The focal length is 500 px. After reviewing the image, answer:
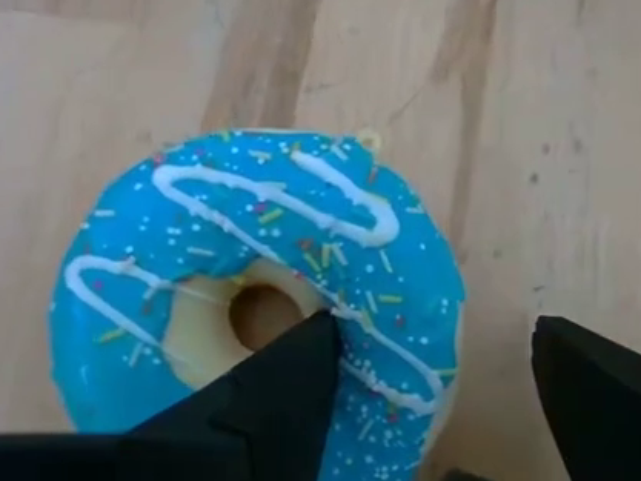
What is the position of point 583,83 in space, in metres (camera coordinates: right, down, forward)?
(0.065, -0.039, 0.116)

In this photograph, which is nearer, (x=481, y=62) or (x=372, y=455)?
(x=372, y=455)

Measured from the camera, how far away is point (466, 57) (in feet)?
0.40

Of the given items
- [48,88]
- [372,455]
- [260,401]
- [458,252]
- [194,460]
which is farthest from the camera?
[48,88]

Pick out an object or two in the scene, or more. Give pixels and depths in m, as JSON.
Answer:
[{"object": "donut", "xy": [266, 315], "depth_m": 0.117}]

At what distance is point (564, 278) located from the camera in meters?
0.11

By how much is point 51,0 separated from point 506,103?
12.5 centimetres

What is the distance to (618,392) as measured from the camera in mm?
67

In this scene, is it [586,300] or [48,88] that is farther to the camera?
[48,88]

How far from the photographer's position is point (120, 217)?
9.9cm

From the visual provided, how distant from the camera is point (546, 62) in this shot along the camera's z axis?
0.12 meters

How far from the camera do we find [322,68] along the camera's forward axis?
0.13 meters

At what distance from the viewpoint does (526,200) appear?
0.374 feet

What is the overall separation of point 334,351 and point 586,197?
2.77 inches

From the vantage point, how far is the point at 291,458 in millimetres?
75

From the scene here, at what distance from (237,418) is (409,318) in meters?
0.04

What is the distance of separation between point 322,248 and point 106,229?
41mm

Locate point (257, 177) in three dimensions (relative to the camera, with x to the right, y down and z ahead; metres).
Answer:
(-0.011, -0.012, 0.095)
